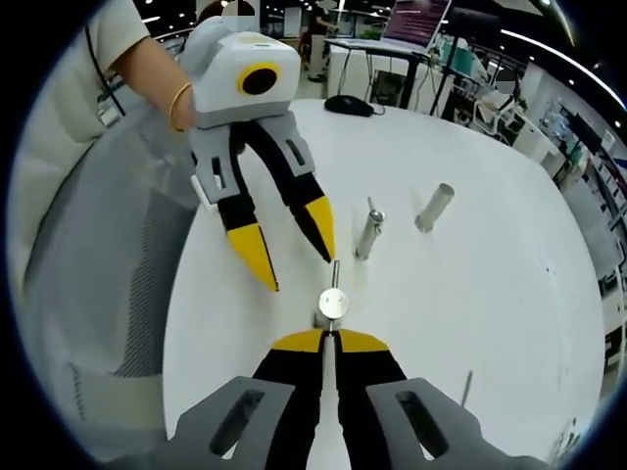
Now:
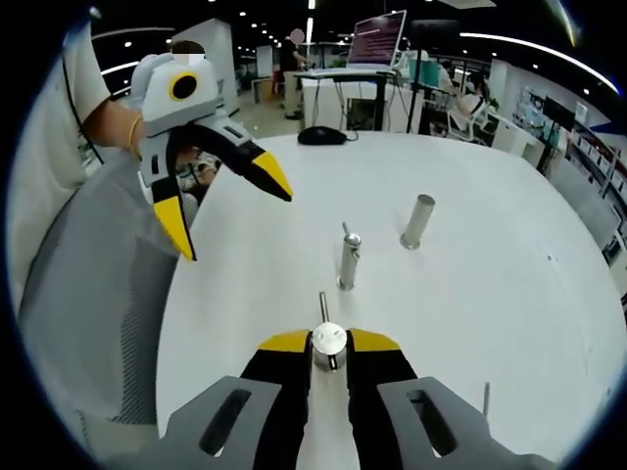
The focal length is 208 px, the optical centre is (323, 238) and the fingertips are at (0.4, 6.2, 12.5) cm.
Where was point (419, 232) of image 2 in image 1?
[434, 217]
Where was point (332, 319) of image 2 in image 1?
[341, 286]
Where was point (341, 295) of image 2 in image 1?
[354, 263]
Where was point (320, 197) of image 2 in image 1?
[344, 166]
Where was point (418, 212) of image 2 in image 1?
[437, 199]
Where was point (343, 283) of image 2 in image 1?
[358, 253]
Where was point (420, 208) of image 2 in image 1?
[439, 196]
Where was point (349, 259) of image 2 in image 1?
[369, 233]
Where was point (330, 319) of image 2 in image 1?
[339, 286]
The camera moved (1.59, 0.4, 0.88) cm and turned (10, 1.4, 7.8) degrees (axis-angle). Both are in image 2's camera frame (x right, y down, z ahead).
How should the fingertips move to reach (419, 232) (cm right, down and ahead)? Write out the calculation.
In image 1: (434, 217)
Lens distortion: too large to triangulate
Depth by eye ≈ 20.9 cm
Right of the camera ≈ 10.5 cm
Down from the camera ≈ -0.7 cm
From the fingertips = (right, down, depth) - fingertips = (10.5, -0.7, 20.9) - (0.4, 6.2, 12.5) = (10.1, -6.9, 8.4) cm
Would the fingertips close on that exact spot? no
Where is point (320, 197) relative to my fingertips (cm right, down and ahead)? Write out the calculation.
In image 1: (344, 166)
Lens distortion: small
With the camera's turn undone = (344, 166) rotated by (-10, -1.4, -7.8) degrees = (331, 203)
Disparity in x = 331 - 320 = 11 px
Pixels from centre = 331 - 323 = 8 px
Depth = (focal length × move right - pixels from centre × move ahead) / disparity = (208 × 1.59 - 8 × 0.88) / 11 = (330.72 - 7.04) / 11 = 323.68 / 11 = 29.4 cm
Right of the camera ≈ -0.4 cm
Down from the camera ≈ -6.0 cm
From the fingertips = (right, down, depth) - fingertips = (-0.4, -6.0, 29.4) - (0.4, 6.2, 12.5) = (-0.8, -12.2, 16.9) cm
Would the fingertips close on that exact spot? no
